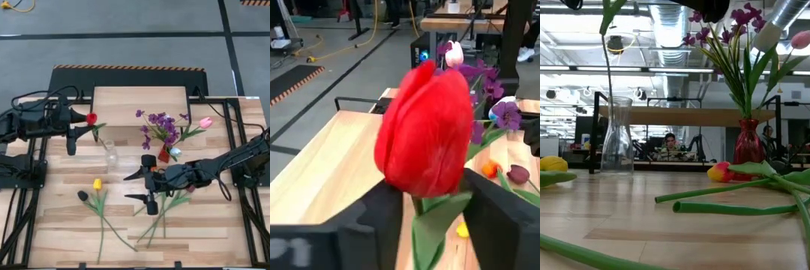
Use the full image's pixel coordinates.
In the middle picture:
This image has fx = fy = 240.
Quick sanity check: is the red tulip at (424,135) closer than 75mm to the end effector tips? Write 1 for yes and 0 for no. 1
